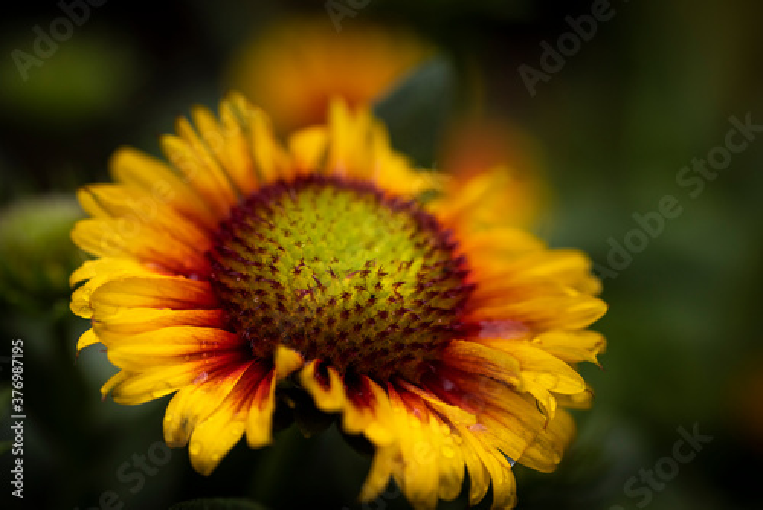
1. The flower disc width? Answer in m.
0.029 m
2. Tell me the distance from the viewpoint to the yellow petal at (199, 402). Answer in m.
0.126 m
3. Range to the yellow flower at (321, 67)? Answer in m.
0.262 m
